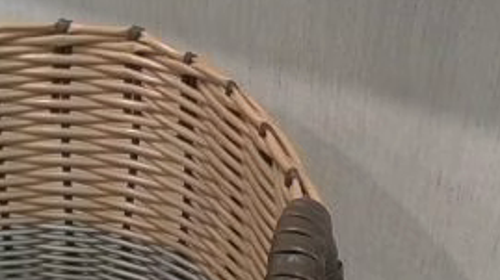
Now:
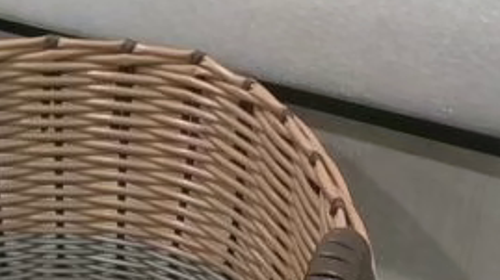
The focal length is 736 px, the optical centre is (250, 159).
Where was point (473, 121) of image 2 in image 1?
out of view
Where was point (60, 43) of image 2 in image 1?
moved
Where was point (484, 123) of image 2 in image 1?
out of view
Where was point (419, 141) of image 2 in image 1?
out of view
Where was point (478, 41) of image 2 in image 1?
out of view
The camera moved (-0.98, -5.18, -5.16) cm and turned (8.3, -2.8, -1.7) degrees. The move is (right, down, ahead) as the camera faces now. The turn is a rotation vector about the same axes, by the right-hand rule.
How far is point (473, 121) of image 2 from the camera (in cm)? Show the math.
Same point in image 1: out of view, so can't triangulate
Depth by eye ≈ 39.6 cm
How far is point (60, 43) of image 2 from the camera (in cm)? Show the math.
Same point in image 1: it moved, so can't triangulate
Depth by eye ≈ 37.1 cm
